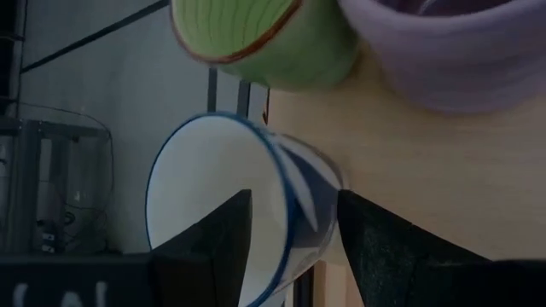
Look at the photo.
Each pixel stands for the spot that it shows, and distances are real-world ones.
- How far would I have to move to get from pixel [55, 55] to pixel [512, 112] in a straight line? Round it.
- Straight line: 364 centimetres.
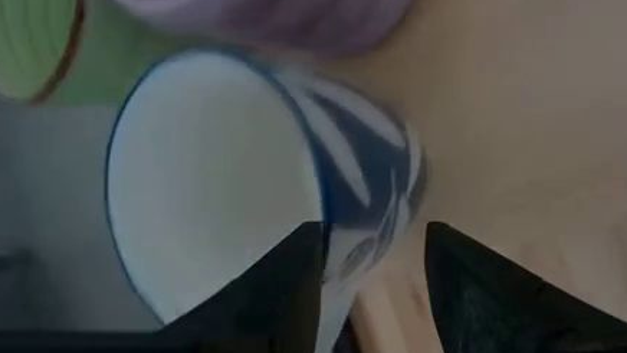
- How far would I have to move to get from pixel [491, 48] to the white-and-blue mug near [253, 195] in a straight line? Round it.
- Straight line: 11 centimetres.
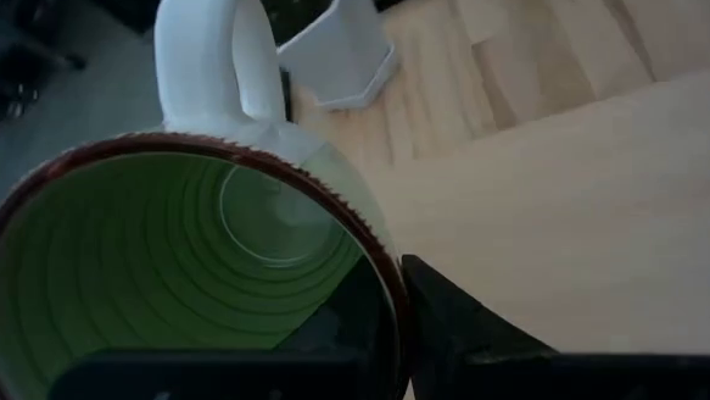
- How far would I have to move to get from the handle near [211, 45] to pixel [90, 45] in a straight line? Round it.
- Straight line: 336 centimetres.
